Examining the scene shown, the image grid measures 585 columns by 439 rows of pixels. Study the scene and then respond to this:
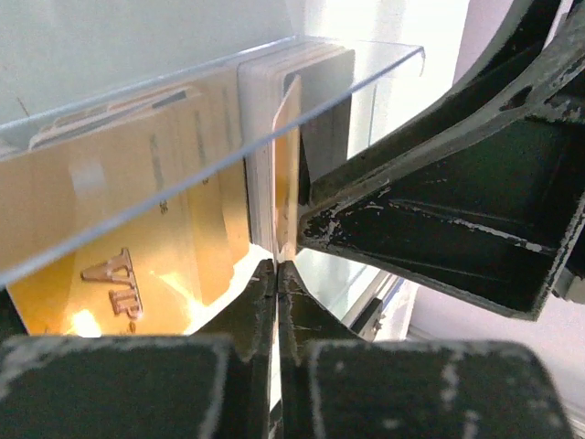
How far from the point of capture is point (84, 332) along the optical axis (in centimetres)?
11.3

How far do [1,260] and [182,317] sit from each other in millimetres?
72

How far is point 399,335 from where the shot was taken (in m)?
0.68

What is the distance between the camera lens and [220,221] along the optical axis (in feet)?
0.49

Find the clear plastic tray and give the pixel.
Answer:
(385, 68)

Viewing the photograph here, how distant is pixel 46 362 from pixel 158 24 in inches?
4.79

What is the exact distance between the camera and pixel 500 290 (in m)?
0.13

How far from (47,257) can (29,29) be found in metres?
0.06

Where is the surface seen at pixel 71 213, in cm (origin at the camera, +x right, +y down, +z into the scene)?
(-5.6, -0.1, 9.8)

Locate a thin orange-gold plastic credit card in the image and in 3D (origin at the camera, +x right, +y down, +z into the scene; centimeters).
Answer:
[286, 165], at (-0.2, -2.0, 14.6)

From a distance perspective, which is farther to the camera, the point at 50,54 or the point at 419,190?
the point at 419,190

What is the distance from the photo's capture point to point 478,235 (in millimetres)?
129

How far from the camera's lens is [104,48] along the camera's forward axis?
114 mm

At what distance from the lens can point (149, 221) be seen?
11.9cm

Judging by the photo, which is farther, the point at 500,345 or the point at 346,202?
the point at 346,202

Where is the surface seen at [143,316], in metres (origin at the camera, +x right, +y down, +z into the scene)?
(-0.050, 0.033, 0.131)

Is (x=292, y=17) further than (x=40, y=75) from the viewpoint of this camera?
Yes

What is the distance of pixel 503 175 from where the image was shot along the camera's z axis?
0.12 metres

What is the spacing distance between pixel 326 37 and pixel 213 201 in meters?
0.12
